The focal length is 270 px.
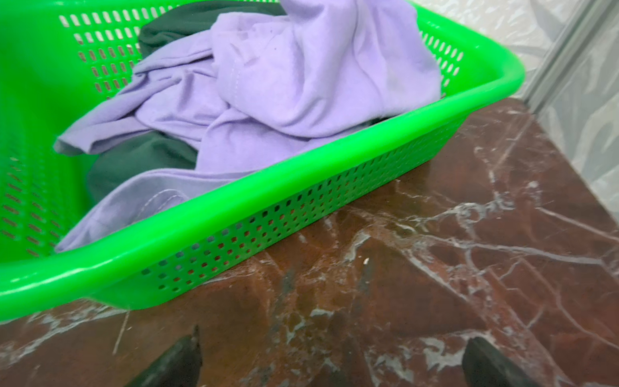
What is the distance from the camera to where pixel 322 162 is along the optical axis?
0.116 meters

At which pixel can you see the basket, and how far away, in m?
(245, 239), 0.169 m

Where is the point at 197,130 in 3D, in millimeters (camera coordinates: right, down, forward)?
(-73, -39, 185)

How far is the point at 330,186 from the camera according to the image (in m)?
0.177

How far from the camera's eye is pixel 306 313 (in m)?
0.172

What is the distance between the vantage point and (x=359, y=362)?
0.155 metres

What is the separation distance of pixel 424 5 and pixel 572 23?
0.200 m

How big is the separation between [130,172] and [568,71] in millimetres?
529

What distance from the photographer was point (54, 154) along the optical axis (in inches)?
8.14

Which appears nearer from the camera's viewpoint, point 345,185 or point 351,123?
point 351,123

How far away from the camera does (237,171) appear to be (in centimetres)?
16.7

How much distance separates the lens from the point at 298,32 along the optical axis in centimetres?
16.4

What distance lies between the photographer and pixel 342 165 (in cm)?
12.2

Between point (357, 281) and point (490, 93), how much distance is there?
0.488 feet

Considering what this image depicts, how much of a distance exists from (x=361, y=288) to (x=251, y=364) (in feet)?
0.261

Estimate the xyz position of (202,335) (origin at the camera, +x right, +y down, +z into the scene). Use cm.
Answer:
(-6.1, 7.7, 16.2)

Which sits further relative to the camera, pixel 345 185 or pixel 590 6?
pixel 590 6

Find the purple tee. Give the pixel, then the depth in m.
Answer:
(307, 78), 0.153 m

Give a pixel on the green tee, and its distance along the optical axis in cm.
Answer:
[142,162], 17.2 cm

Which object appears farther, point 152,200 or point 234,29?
point 234,29
